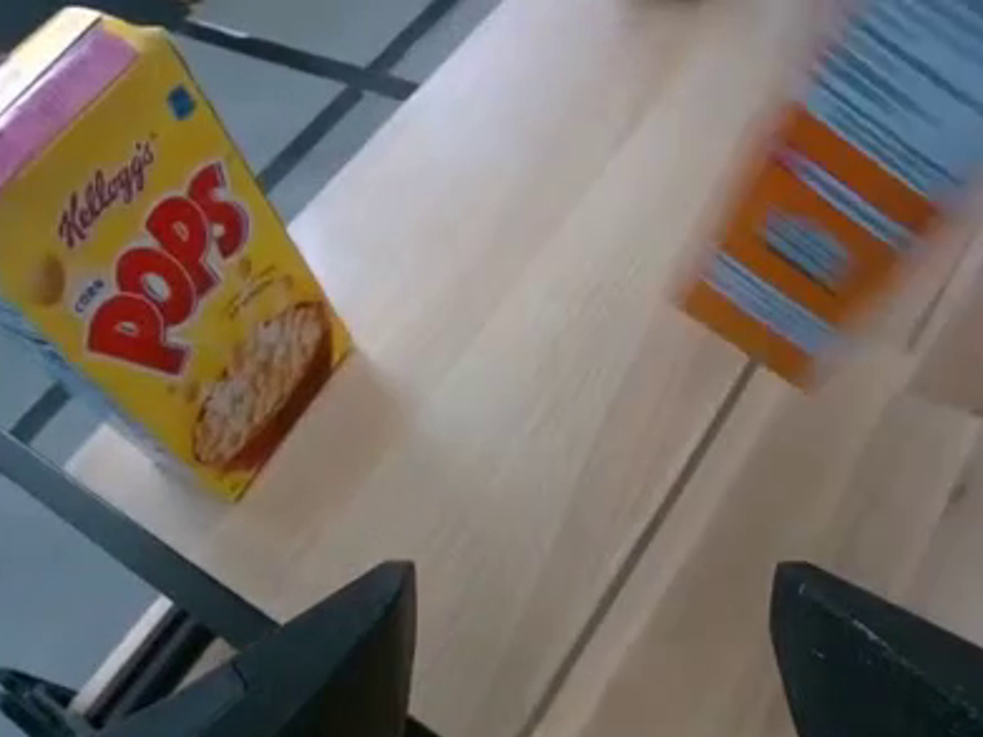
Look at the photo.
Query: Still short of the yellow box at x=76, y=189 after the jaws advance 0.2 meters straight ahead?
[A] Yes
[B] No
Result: [B]
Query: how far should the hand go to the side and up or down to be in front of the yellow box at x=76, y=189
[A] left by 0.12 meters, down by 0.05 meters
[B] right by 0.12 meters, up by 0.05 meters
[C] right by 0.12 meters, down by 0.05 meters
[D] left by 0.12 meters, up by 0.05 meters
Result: [D]
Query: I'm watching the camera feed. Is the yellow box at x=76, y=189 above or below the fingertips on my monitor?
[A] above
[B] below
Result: [A]
